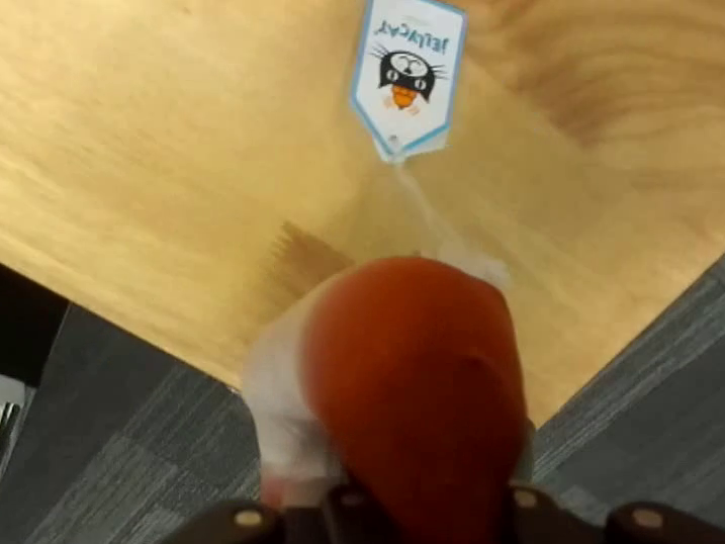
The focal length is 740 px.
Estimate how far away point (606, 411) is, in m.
1.410
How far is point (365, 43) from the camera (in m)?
0.233
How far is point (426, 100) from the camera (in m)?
0.242
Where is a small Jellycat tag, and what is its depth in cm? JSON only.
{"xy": [414, 27], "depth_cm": 23.1}
